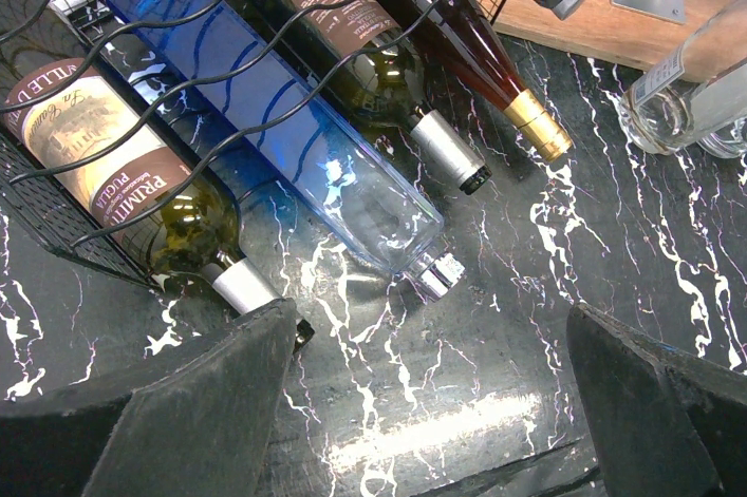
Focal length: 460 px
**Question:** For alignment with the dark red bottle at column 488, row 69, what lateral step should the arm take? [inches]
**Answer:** 1.8 inches right

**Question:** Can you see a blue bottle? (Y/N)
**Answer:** Y

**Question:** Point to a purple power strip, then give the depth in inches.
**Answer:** not in the image

